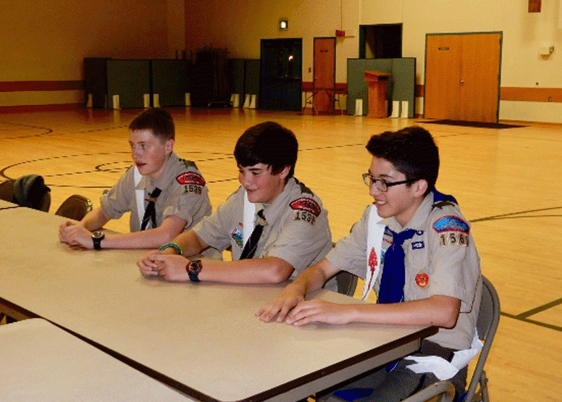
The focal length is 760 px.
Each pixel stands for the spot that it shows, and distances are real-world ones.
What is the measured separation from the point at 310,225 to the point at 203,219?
1.97 ft

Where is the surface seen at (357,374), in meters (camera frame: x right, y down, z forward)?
(0.20, 0.45, 1.96)

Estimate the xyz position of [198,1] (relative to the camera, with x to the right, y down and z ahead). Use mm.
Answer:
(-2623, -6302, 24129)

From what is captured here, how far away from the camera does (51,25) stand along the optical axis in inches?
866

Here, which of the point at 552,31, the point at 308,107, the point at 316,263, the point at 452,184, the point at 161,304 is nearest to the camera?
the point at 161,304

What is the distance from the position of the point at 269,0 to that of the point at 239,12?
1.33 metres

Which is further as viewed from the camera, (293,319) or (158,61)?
(158,61)

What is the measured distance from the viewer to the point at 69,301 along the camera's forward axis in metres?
2.41

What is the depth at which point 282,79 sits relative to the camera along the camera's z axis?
2156cm

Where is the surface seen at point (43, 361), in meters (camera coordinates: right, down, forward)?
(-0.59, 0.40, 1.90)

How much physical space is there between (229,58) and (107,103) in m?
3.96

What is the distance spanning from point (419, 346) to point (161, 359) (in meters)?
0.75

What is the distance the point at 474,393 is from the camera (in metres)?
2.41

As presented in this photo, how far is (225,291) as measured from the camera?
256 cm

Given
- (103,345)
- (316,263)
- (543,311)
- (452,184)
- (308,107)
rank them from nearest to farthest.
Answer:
(103,345) → (316,263) → (543,311) → (452,184) → (308,107)

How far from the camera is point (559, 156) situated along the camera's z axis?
38.6ft

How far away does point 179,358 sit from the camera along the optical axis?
192 cm

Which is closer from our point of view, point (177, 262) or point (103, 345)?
point (103, 345)

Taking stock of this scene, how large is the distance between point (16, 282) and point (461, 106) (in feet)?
52.9

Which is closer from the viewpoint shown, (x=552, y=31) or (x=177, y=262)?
(x=177, y=262)

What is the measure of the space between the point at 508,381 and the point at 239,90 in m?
20.0

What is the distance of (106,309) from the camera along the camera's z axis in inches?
91.7

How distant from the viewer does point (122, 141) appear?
47.0ft
